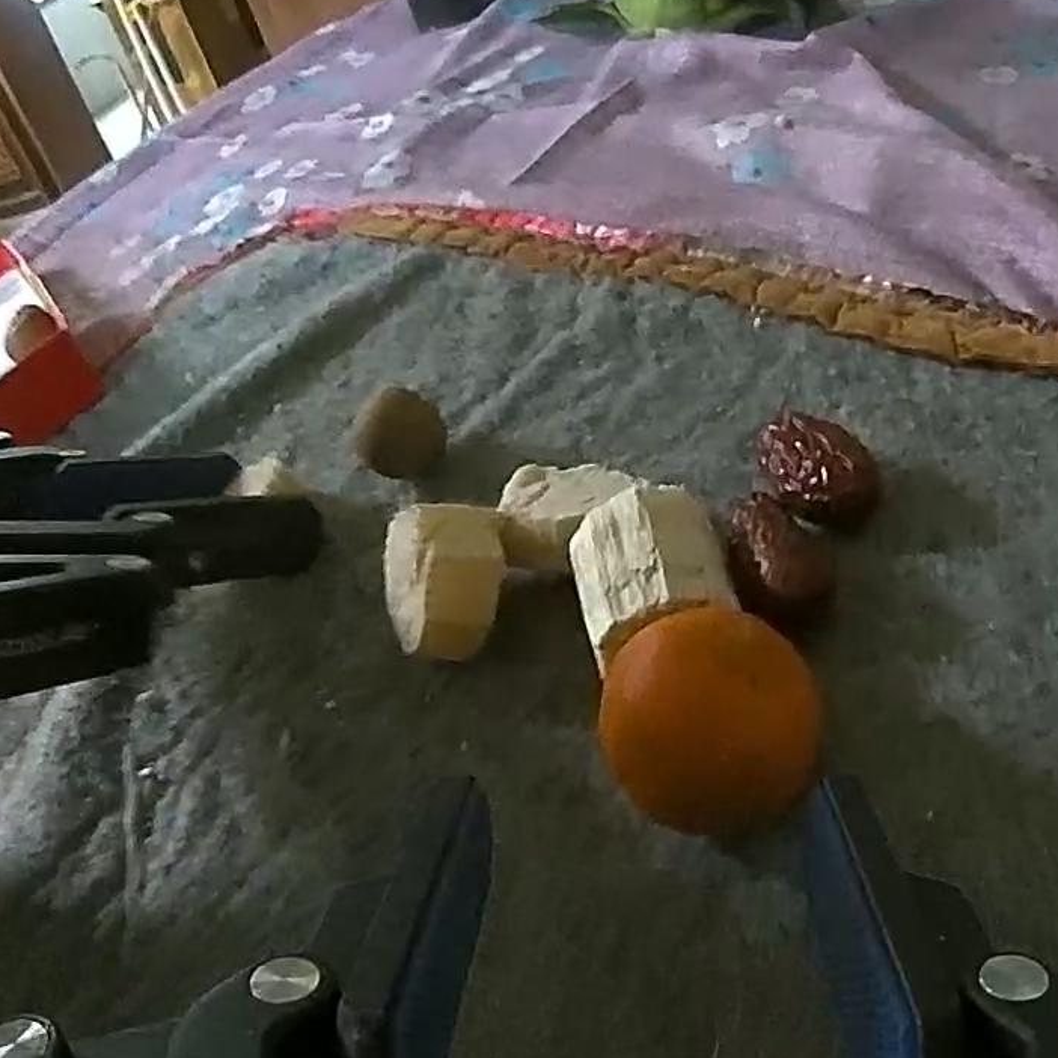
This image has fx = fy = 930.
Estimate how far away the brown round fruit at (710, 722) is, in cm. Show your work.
Physical size: about 3.4 cm
Endpoints: (659, 619), (760, 821)
Apparent size = sqrt((760 - 659)^2 + (821 - 619)^2) = 226 px
Depth = focal length * physical size / apparent size = 930 * 3.4 / 226 = 14.0 cm
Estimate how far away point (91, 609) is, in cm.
13.3
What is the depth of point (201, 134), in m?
0.513
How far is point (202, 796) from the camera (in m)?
0.174
